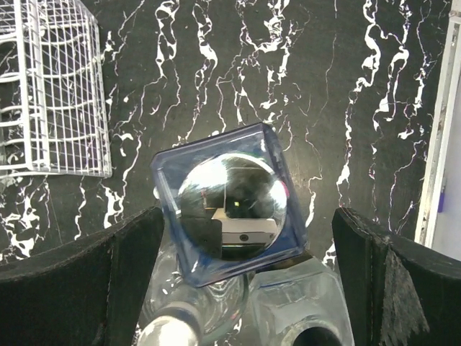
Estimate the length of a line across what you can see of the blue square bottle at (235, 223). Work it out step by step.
True size ~ 5.8 cm
Endpoints: (210, 137), (249, 270)
Size in pixels = sqrt((249 - 210)**2 + (270 - 137)**2) = 139 px
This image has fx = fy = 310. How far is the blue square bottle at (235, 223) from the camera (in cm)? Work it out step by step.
Depth = focal length * true size / size in pixels = 310 * 5.8 / 139 = 12.9 cm
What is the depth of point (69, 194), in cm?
38.9
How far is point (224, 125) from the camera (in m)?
0.406
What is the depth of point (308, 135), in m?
0.414
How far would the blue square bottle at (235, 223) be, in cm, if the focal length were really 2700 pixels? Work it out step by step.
Depth = focal length * true size / size in pixels = 2700 * 5.8 / 139 = 112.7 cm
